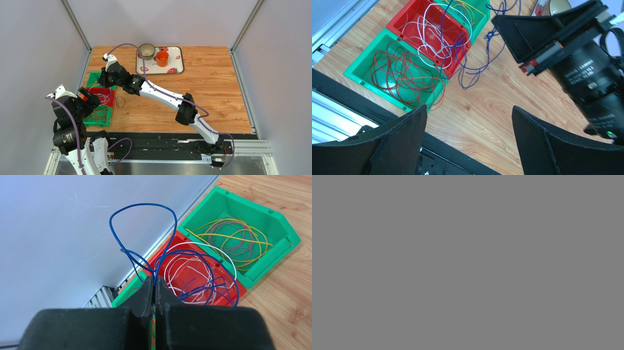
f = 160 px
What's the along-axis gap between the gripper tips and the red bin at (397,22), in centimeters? 24.0
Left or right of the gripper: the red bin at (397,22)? left
